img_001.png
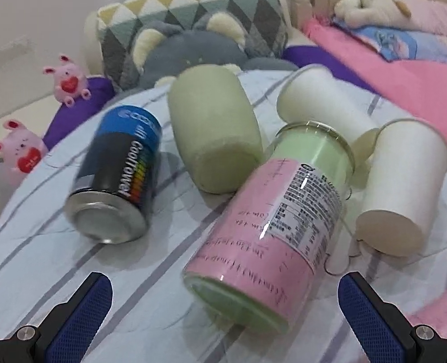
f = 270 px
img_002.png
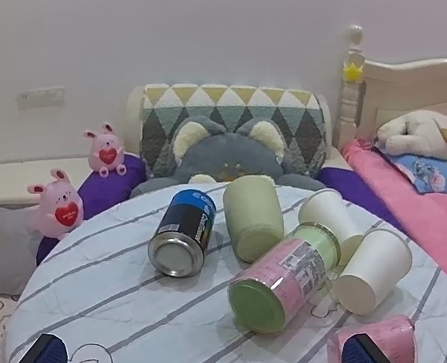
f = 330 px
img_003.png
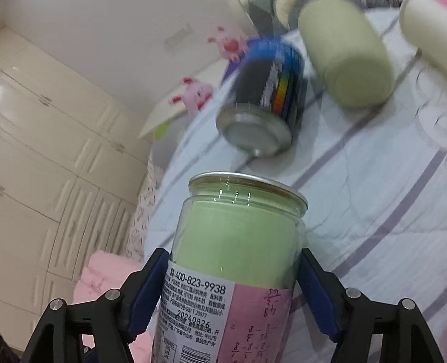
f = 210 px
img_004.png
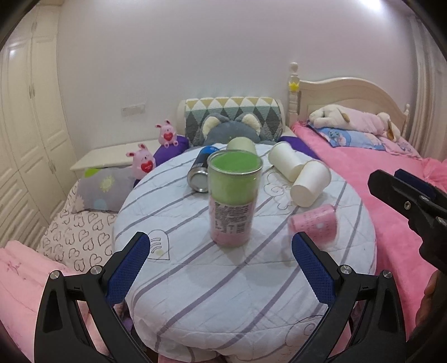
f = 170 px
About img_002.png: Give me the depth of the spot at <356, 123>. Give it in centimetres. 131.3cm.
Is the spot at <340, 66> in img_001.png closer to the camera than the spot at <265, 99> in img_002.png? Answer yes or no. Yes.
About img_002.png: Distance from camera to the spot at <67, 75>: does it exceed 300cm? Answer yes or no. No.
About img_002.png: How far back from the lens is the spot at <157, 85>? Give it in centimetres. 121.7cm.
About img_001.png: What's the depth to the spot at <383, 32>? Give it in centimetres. 76.2cm.
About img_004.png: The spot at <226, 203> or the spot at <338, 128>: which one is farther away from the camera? The spot at <338, 128>.
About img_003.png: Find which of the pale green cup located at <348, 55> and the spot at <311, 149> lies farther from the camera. The spot at <311, 149>.
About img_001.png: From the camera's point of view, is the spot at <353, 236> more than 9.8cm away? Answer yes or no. Yes.
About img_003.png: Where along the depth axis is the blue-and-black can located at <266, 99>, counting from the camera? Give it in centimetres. 14.5cm.
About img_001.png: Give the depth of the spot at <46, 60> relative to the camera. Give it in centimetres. 93.5cm.
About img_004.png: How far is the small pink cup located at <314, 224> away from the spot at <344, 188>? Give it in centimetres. 22.8cm.
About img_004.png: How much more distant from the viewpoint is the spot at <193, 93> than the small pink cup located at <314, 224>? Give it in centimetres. 94.2cm.
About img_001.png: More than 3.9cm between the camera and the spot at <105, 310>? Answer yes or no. Yes.
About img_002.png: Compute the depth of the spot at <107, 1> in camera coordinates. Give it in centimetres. 111.1cm.
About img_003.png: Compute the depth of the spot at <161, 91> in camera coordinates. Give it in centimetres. 151.0cm.
